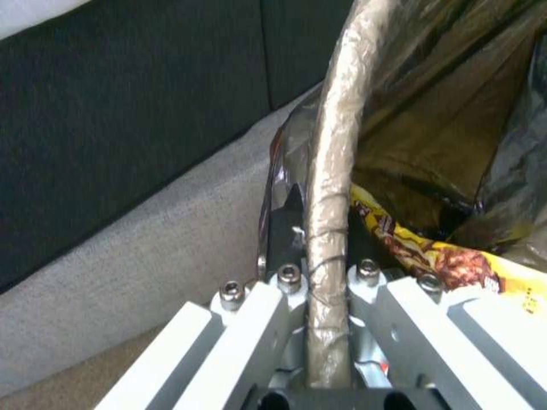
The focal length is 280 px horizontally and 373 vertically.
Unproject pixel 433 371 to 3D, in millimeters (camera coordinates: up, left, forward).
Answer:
(-31, -41, 70)

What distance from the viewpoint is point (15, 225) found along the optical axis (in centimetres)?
21.9

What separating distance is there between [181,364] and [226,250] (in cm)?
29.1

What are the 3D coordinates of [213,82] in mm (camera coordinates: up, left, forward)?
(88, 55, 258)

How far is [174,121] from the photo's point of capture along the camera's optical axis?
0.834 ft

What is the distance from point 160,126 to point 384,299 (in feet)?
0.736

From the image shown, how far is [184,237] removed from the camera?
0.315 meters

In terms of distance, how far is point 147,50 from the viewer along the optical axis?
0.690 ft

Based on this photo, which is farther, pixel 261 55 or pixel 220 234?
pixel 220 234

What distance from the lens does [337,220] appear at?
9.6 centimetres

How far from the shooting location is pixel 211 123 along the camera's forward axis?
280 millimetres

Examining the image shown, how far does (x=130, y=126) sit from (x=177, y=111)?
0.041 m

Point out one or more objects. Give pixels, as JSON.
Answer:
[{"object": "yellow wrapper", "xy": [455, 267]}]

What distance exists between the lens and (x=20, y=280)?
25.0 cm

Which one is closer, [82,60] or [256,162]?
[82,60]

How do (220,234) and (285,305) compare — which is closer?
(285,305)

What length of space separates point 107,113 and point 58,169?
51mm

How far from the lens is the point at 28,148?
0.197 m
